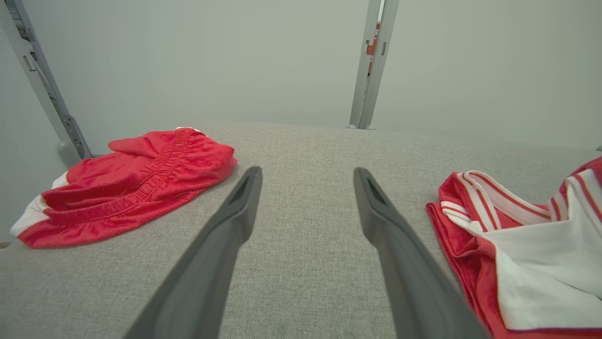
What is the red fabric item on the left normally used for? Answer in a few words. Wearing as clothing
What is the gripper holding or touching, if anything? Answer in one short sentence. The gripper is open and isn't holding anything.
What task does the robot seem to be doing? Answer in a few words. Handling or sorting clothes
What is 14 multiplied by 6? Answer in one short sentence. 14 multiplied by 6 is 84.
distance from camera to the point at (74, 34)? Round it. 63 cm
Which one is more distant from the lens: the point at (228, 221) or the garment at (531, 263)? The garment at (531, 263)
